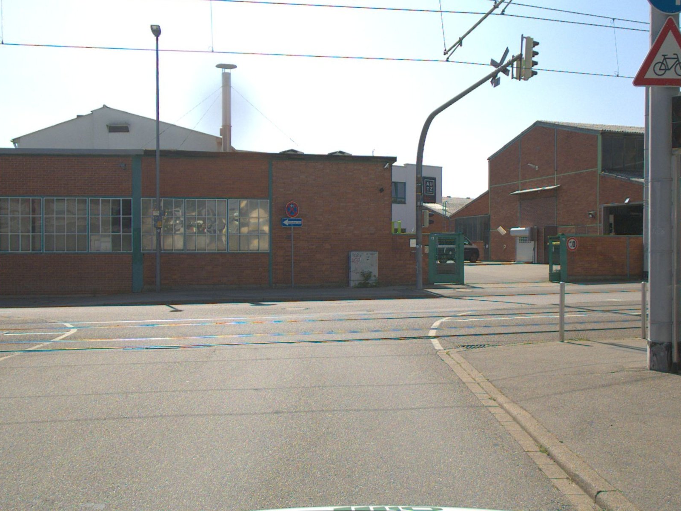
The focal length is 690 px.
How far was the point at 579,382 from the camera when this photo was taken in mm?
7019

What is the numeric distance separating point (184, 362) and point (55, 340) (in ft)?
10.8

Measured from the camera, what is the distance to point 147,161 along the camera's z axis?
2620 centimetres

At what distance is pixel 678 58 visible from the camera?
7.42 metres

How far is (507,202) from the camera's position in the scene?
158 ft

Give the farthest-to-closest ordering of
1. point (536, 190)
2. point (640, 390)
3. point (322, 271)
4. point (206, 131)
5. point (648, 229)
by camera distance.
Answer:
point (536, 190) > point (206, 131) > point (648, 229) > point (322, 271) > point (640, 390)

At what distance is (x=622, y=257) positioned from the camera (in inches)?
1254

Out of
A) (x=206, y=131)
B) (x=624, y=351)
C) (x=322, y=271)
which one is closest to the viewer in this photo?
(x=624, y=351)

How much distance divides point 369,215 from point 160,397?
21.8m

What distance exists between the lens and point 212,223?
2676cm

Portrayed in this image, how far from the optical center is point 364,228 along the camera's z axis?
28.1 metres

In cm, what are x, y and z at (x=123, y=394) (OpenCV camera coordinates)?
(-213, 130, 678)

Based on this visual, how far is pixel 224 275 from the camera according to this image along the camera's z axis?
88.1ft

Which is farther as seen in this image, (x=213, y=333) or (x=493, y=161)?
(x=493, y=161)

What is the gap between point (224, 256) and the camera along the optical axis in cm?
2684

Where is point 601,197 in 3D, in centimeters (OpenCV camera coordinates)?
(1478, -311, 3865)

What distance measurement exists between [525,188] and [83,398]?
4252cm

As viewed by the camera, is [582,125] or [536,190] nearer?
[582,125]

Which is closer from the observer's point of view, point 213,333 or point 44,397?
point 44,397

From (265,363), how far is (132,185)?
19.1 metres

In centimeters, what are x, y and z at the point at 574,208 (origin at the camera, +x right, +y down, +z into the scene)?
(1406, -270, 4102)

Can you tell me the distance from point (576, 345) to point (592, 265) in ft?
75.4

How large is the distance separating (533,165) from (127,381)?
4101 cm
